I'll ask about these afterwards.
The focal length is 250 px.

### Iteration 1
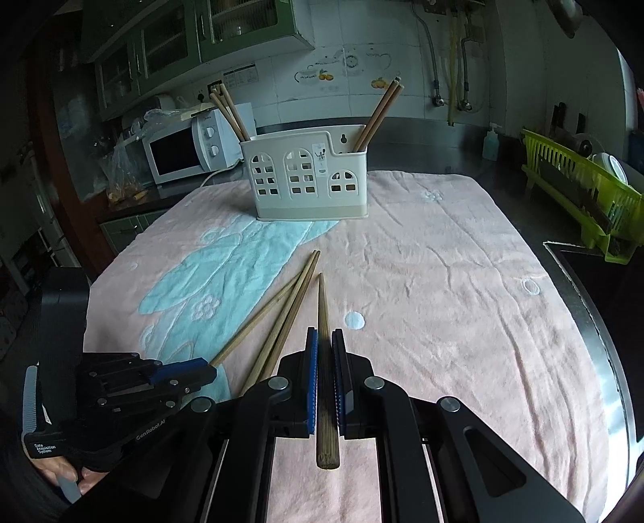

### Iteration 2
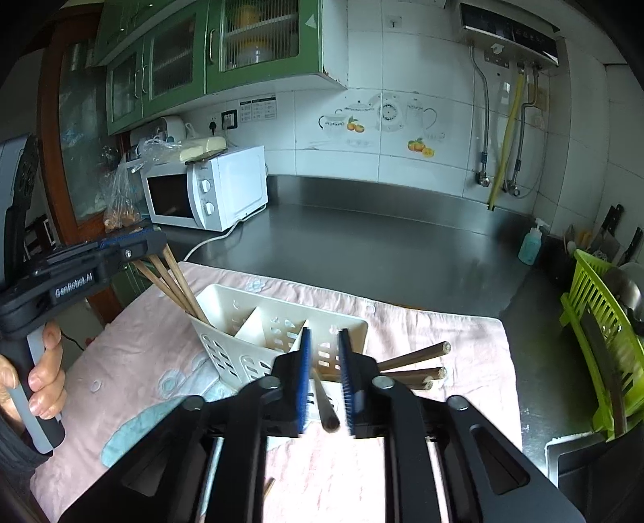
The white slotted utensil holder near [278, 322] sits 28 centimetres from the camera.
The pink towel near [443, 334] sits 40 centimetres from the camera.
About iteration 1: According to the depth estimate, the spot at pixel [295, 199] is 38 centimetres from the camera.
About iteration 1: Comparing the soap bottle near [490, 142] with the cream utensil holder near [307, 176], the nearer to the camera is the cream utensil holder.
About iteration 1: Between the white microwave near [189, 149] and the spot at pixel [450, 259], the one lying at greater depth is the white microwave near [189, 149].
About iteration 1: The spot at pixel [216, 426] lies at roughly 6 centimetres from the camera.
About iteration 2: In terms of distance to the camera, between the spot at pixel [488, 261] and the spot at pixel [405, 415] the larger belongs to the spot at pixel [488, 261].
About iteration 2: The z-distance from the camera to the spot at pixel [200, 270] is 57 centimetres.
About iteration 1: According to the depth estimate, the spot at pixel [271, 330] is 24 centimetres from the camera.
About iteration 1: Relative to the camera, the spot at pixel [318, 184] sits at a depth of 36 centimetres.
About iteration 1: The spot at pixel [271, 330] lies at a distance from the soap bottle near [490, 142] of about 104 centimetres.
